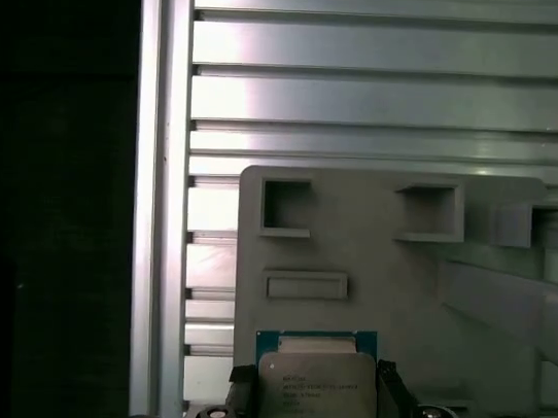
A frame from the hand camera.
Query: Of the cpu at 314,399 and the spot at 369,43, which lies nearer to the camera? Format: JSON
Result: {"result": "cpu at 314,399"}
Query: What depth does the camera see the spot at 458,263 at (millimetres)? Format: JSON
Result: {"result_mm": 264}
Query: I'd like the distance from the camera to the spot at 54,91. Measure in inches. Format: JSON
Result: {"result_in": 44.1}
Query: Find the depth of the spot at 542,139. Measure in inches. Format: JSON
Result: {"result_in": 11.5}
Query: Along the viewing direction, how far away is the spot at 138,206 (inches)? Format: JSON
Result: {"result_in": 11.4}
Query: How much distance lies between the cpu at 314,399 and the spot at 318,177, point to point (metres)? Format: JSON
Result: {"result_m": 0.169}
